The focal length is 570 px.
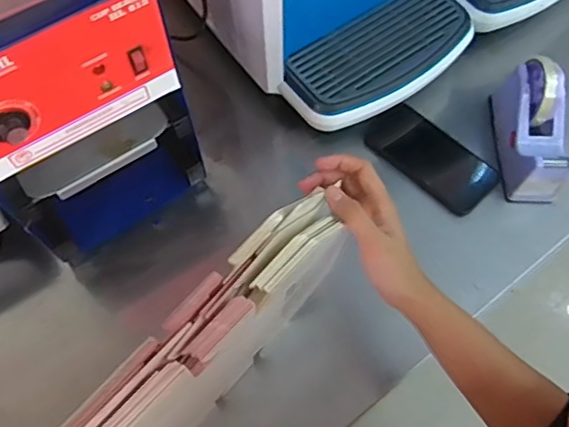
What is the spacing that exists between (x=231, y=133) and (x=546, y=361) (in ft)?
5.06

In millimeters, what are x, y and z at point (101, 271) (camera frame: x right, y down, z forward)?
(-228, 72, 704)

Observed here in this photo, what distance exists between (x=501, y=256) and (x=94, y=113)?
1.625ft

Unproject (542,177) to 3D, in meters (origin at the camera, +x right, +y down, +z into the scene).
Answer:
(0.301, -0.042, 0.660)

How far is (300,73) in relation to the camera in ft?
2.29

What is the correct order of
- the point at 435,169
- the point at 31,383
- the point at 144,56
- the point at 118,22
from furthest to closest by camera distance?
1. the point at 435,169
2. the point at 31,383
3. the point at 144,56
4. the point at 118,22

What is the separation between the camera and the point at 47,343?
674 millimetres

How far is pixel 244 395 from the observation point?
0.67 metres

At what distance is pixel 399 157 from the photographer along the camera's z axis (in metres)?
0.75

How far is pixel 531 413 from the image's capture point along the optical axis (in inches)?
17.48

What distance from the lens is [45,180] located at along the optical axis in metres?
0.58

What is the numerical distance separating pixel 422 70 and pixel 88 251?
48.0 cm

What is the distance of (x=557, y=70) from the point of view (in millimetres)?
673

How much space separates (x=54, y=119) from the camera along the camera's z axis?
18.95 inches

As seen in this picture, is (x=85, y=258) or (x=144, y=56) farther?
(x=85, y=258)

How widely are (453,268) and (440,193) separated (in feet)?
0.31

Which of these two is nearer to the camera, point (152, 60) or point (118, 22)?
point (118, 22)

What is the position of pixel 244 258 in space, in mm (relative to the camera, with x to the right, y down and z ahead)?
(-27, 31, 386)

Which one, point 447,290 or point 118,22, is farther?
point 447,290

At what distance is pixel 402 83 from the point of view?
0.72 m

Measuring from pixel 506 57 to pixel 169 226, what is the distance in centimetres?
56.4

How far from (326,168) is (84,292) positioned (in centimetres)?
38.7

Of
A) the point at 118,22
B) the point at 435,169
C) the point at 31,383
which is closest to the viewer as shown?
the point at 118,22
